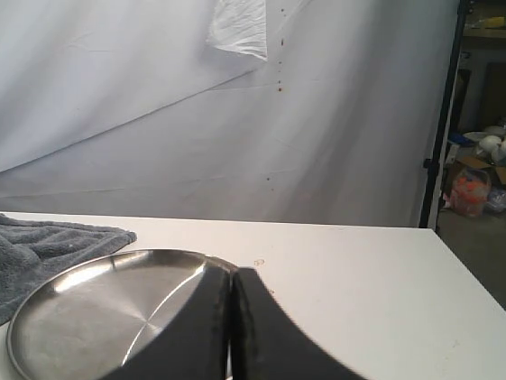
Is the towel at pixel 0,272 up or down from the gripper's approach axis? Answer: down
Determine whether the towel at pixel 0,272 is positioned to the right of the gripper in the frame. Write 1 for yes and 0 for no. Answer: 0
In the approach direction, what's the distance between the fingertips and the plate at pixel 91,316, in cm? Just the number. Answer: 30.2
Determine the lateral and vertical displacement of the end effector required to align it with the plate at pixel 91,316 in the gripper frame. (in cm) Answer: left 14.0, down 20.8
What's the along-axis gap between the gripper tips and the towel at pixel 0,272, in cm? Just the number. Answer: 32.9
